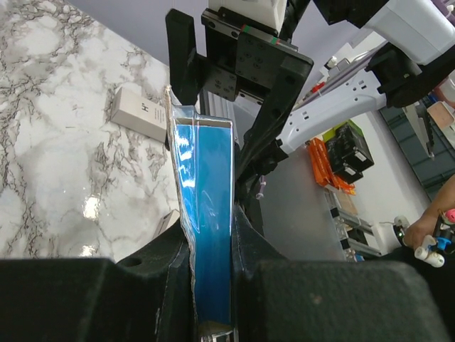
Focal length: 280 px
Is the white box near [133, 112] left or right of the gripper, and by how much (cm)?
15.4 cm left
Could you estimate how far the white box near [133, 112] is from the camera (cm)?
46.3 cm
